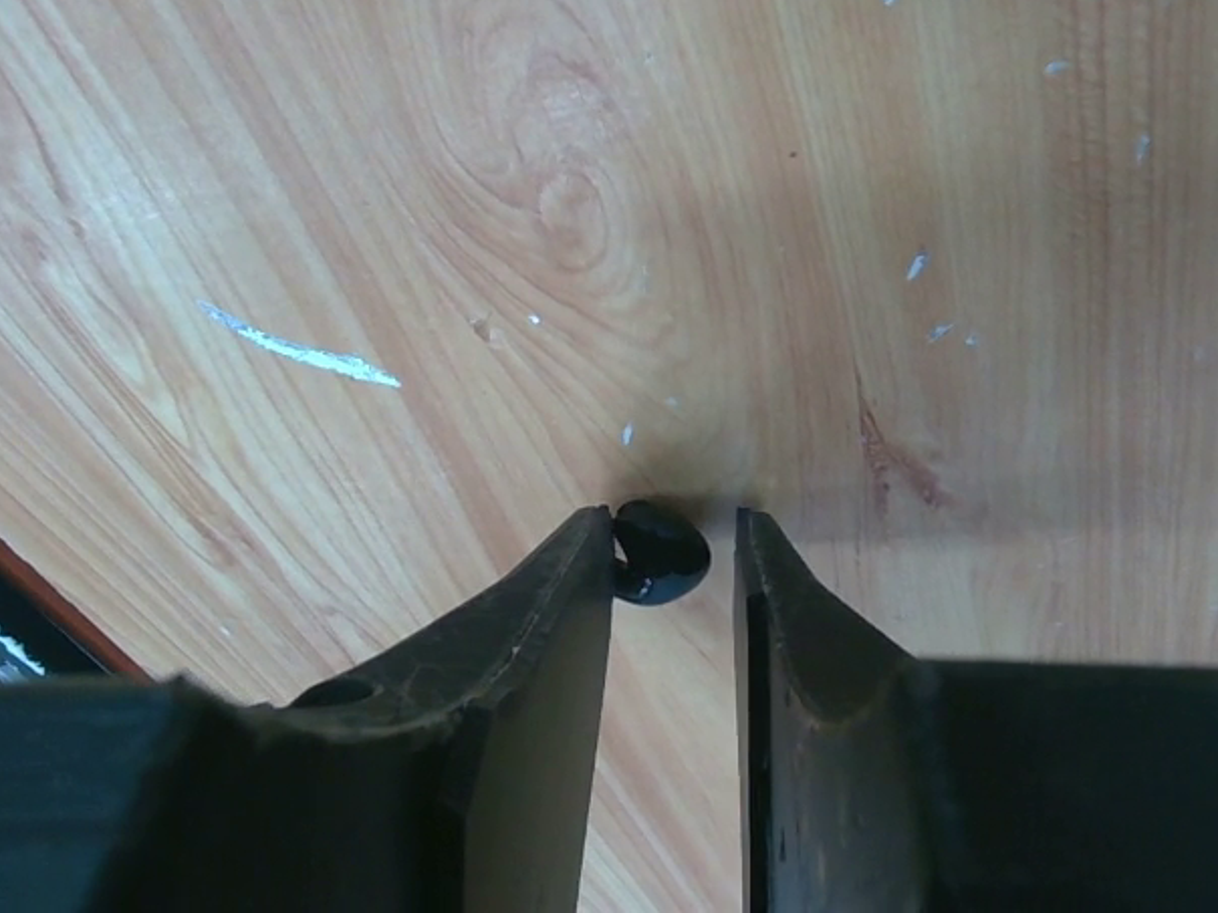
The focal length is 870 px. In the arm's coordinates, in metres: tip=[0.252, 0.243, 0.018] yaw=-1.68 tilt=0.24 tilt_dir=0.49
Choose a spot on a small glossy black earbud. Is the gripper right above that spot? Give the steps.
Small glossy black earbud: pixel (666, 549)
Where the gripper would land: (663, 526)
Gap right in the image: about 0.001 m
Gap up in the image: about -0.004 m
Image right, in the arm's axes = (cos(yaw), sin(yaw)) = (cos(-1.68), sin(-1.68)) = (-0.109, -0.994)
Image up, in the arm's axes = (-sin(yaw), cos(yaw)) = (0.994, -0.109)
Move = gap right * image right + gap up * image up = 0.001 * (-0.109, -0.994) + (-0.004) * (0.994, -0.109) = (-0.004, -0.001) m
Target = tip + move = (0.252, 0.243) + (-0.004, -0.001) = (0.248, 0.242) m
Length of the move = sqrt((-0.004)^2 + (-0.001)^2) = 0.004 m
Lined up (within 0.02 m)? 0.004 < 0.02, so yes
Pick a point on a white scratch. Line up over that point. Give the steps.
White scratch: pixel (351, 367)
Where the gripper would land: (663, 526)
Gap right in the image: about -0.053 m
Gap up in the image: about 0.025 m
Image right, in the arm's axes = (cos(yaw), sin(yaw)) = (cos(-1.68), sin(-1.68)) = (-0.109, -0.994)
Image up, in the arm's axes = (-sin(yaw), cos(yaw)) = (0.994, -0.109)
Move = gap right * image right + gap up * image up = -0.053 * (-0.109, -0.994) + 0.025 * (0.994, -0.109) = (0.031, 0.050) m
Target = tip + move = (0.252, 0.243) + (0.031, 0.050) = (0.283, 0.293) m
Length of the move = sqrt(0.031^2 + 0.050^2) = 0.059 m
Lined up to begin with (within 0.02 m)? 0.059 >= 0.02, so no
